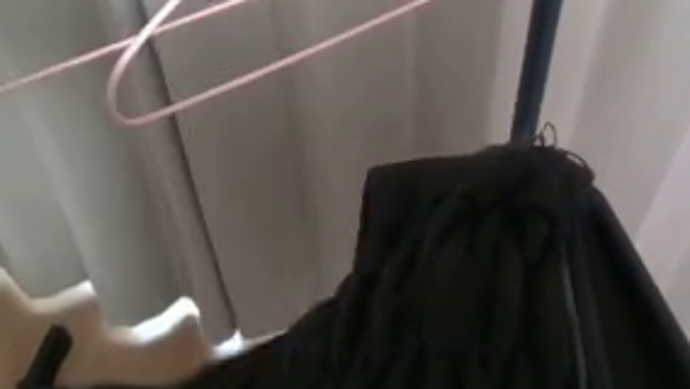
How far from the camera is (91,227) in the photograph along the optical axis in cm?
130.4

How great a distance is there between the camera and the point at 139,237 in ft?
4.438

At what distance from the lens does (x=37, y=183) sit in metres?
1.288

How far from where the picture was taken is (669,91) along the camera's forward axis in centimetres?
86.9

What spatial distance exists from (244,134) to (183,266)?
348 millimetres

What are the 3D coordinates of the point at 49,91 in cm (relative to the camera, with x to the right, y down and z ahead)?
(-37.5, -13.2, 109.8)

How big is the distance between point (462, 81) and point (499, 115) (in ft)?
0.199

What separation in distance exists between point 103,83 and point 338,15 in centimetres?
37.2

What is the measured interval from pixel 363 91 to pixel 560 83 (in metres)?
0.242

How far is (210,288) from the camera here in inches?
53.28

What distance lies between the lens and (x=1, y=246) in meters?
1.471

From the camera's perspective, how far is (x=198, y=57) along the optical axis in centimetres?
98.4

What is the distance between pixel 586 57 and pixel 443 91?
17.9cm

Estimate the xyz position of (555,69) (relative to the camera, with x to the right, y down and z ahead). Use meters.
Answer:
(0.251, -0.149, 0.923)

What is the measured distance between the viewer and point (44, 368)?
148.6cm

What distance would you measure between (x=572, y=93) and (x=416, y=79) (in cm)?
19.3

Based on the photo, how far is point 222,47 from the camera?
0.981m

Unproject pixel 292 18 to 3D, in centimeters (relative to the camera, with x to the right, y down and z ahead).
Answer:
(-5.5, -19.9, 92.6)
